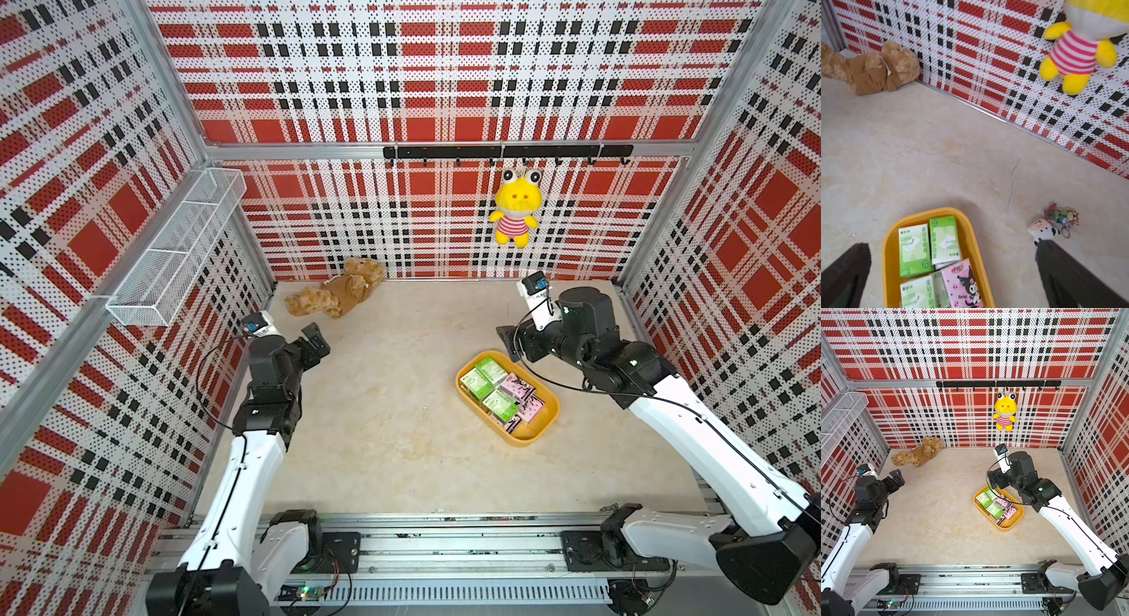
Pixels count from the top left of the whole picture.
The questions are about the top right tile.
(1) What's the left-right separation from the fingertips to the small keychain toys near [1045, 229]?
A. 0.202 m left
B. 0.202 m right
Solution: B. 0.202 m right
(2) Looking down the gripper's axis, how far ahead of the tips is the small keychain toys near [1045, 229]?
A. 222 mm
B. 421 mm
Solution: A. 222 mm
